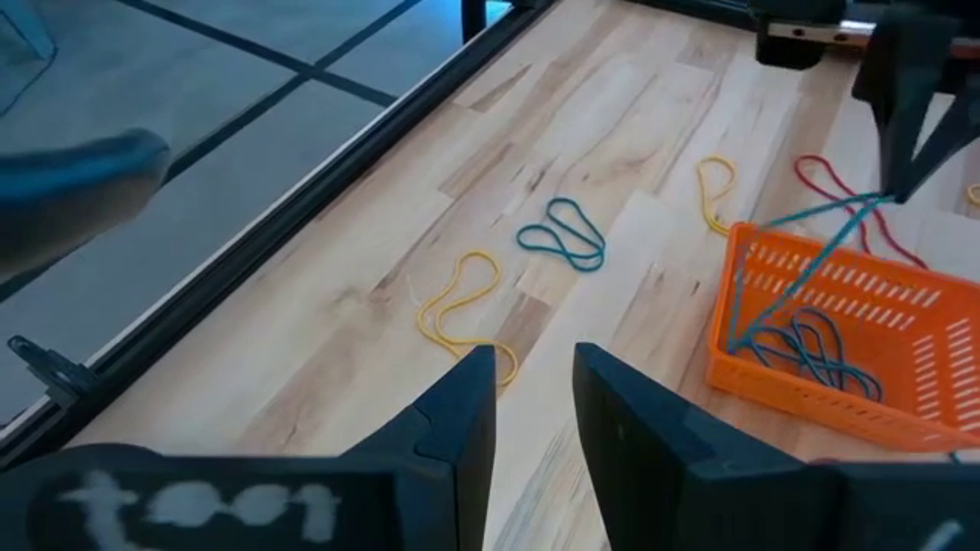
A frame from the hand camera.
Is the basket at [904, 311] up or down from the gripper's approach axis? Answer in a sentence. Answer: It's down.
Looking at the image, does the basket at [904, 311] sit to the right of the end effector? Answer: Yes.
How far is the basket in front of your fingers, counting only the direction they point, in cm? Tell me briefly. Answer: 21.2 centimeters more.
